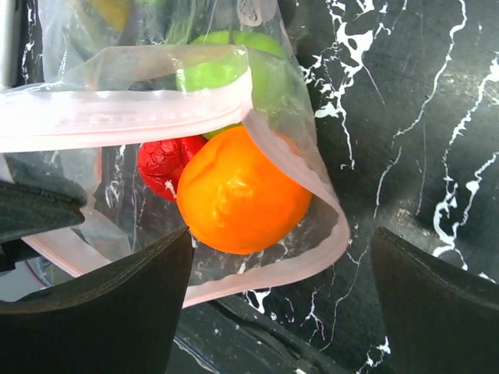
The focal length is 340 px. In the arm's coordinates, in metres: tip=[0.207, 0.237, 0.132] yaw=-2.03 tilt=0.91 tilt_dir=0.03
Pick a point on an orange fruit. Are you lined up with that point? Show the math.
Orange fruit: pixel (242, 202)
Where the gripper would land, going straight down: (363, 201)
Error right in the picture ≈ -0.033 m
Error up in the picture ≈ 0.010 m
Picture right, in the arm's axes = (cos(yaw), sin(yaw)) = (cos(-2.03), sin(-2.03)) = (-0.443, -0.896)
Picture up, in the arm's axes = (-sin(yaw), cos(yaw)) = (0.896, -0.443)
Move = error right · picture right + error up · picture up = -0.033 · (-0.443, -0.896) + 0.010 · (0.896, -0.443) = (0.024, 0.025) m
New position = tip + move = (0.207, 0.237) + (0.024, 0.025) = (0.231, 0.262) m
Length of the move = √(0.024² + 0.025²) = 0.035 m
Lined up (within 0.02 m)? 0.035 ≥ 0.02, so no
